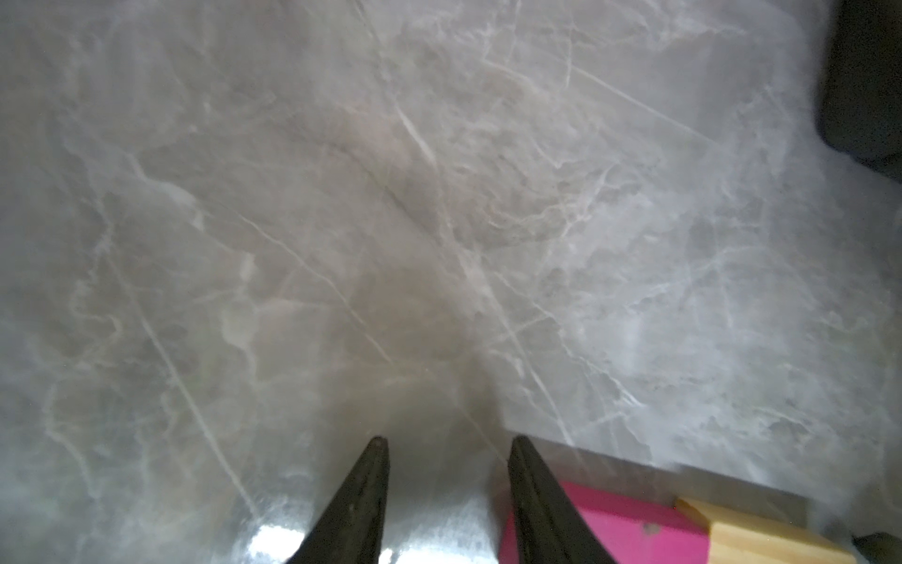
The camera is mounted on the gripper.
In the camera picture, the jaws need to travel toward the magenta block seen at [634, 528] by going down.
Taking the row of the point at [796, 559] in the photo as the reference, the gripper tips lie above it.
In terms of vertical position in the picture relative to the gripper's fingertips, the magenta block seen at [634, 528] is further down.
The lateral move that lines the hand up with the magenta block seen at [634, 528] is 0.056 m right.
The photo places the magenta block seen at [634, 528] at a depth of 0.095 m.
